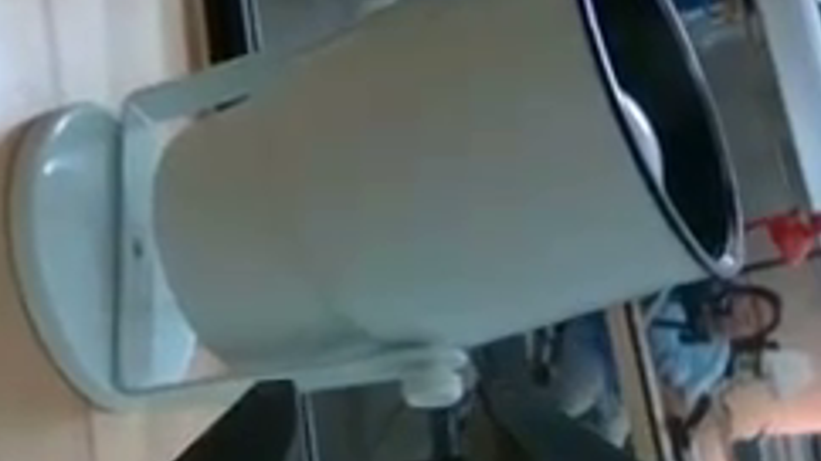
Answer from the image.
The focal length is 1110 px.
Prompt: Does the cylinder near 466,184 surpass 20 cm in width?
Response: no

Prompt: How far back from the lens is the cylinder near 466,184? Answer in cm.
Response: 27.9 cm

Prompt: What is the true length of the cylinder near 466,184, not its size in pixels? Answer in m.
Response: 0.177 m

